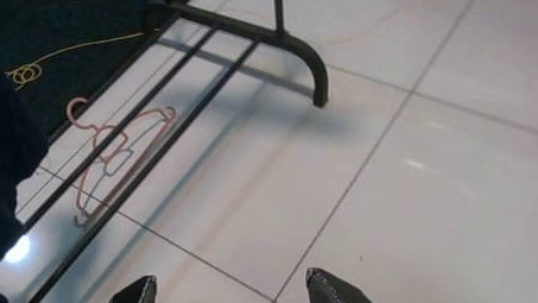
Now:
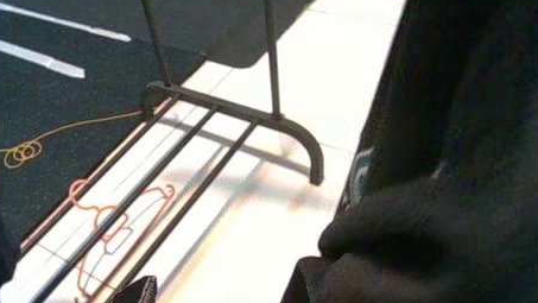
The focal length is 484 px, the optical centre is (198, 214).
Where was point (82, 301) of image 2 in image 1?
[81, 219]
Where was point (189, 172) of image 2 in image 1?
[190, 94]
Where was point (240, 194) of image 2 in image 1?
[242, 116]
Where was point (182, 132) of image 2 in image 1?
[183, 53]
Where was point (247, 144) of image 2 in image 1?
[249, 65]
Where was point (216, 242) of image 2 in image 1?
[215, 163]
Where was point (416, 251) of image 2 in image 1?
on the gripper
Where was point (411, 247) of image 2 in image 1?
on the gripper
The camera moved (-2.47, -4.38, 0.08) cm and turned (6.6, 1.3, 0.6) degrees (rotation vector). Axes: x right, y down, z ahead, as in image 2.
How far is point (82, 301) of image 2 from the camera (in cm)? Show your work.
Match in image 1: (81, 219)
Lens distortion: small
Corrected for the turn = (81, 219) rotated by (-6.6, -1.3, -0.6) degrees = (69, 277)
Shift in y = 277 - 301 = -24 px
Pixels from centre = 277 - 214 = 63 px
Depth = (focal length · move down - pixels from centre · move ahead) / shift = (484 · (-4.38) - 63 · 0.08) / (-24) = (-2119.92 - 5.04) / (-24) = -2124.96 / (-24) = 88.5 cm
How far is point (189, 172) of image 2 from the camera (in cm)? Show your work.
Match in image 1: (190, 94)
Lens distortion: small
Corrected for the turn = (190, 94) rotated by (-6.6, -1.3, -0.6) degrees = (178, 152)
Shift in y = 152 - 172 = -20 px
Pixels from centre = 152 - 214 = -62 px
Depth = (focal length · move down - pixels from centre · move ahead) / shift = (484 · (-4.38) - (-62) · 0.08) / (-20) = (-2119.92 - (-4.96)) / (-20) = -2114.96 / (-20) = 105.7 cm
